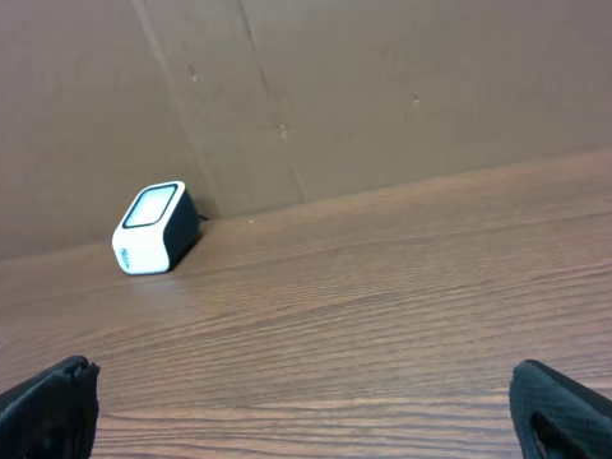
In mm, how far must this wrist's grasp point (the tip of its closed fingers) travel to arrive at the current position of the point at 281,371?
268

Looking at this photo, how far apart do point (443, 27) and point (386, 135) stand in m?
0.15

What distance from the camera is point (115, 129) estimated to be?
26.00 inches

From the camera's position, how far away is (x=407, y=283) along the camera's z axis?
403 mm

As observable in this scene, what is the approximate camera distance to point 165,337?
0.44m

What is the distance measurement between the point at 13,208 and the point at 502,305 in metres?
0.87

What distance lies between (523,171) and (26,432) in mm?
585

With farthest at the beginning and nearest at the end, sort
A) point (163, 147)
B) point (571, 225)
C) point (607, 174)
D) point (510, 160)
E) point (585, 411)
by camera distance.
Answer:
point (163, 147), point (510, 160), point (607, 174), point (571, 225), point (585, 411)

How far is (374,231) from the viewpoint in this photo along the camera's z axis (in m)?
0.51

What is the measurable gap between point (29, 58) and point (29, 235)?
0.36 metres

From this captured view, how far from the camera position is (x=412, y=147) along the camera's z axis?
58.2 centimetres

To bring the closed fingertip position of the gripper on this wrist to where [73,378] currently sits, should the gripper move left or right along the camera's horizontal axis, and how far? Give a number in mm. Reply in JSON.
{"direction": "left", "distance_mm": 50}

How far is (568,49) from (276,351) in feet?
1.60

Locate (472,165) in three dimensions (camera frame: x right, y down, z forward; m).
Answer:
(0.236, -0.091, 0.579)

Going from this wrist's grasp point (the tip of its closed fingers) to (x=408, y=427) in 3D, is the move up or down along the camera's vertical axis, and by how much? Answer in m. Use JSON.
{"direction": "down", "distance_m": 0.096}

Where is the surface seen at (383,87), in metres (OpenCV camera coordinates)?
(0.104, -0.190, 0.550)

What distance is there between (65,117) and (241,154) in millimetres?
298

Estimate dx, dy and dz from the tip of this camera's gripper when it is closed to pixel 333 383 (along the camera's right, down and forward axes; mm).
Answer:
(20, 85, 226)

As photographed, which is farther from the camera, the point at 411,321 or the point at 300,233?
the point at 300,233

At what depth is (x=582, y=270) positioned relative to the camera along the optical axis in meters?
0.35

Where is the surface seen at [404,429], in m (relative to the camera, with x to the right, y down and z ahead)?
(0.065, 0.131, 0.270)

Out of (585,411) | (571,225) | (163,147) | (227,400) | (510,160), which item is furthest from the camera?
(163,147)

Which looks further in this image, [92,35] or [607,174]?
[92,35]

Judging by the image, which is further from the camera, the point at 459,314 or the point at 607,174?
the point at 607,174

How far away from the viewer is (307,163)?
623 mm

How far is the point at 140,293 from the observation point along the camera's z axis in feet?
1.78

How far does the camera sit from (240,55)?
564mm
